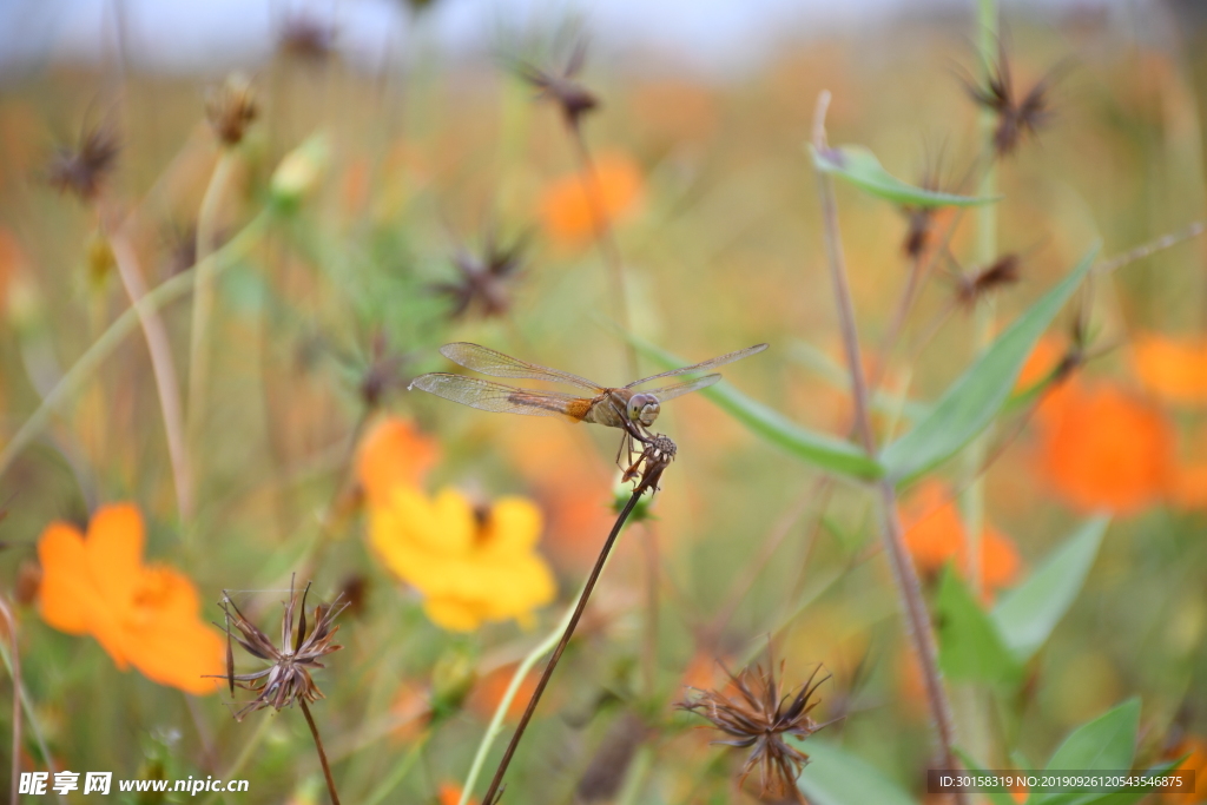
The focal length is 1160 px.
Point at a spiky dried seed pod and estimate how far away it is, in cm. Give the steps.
Position in the image: (763, 723)
Edge pixels: (725, 668), (803, 769)
Apparent size = sqrt((803 - 725)^2 + (769 - 668)^2) = 128 px
Actual size: about 2.0 cm
Distance = focal length * actual size / apparent size = 1160 * 2.0 / 128 = 18.1 cm
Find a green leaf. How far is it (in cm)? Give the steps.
Position in the image: (777, 424)
Edge pixels: (625, 336), (874, 479)
Apparent size = sqrt((874 - 625)^2 + (479 - 336)^2) = 287 px
Actual size: about 5.7 cm
Distance = focal length * actual size / apparent size = 1160 * 5.7 / 287 = 23.0 cm
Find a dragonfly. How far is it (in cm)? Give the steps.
Position in the image: (565, 404)
Edge pixels: (410, 383), (760, 351)
Apparent size = sqrt((760 - 410)^2 + (383 - 351)^2) = 351 px
Actual size: about 6.6 cm
Distance = focal length * actual size / apparent size = 1160 * 6.6 / 351 = 21.8 cm
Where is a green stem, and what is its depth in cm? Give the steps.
Position in the image: (205, 294)
Edge pixels: (193, 457), (222, 149)
Apparent size = sqrt((222 - 193)^2 + (457 - 149)^2) = 309 px
Actual size: about 8.0 cm
Distance = focal length * actual size / apparent size = 1160 * 8.0 / 309 = 30.0 cm
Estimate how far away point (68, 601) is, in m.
0.206
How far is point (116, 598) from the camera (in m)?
0.218
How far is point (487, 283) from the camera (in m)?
0.269
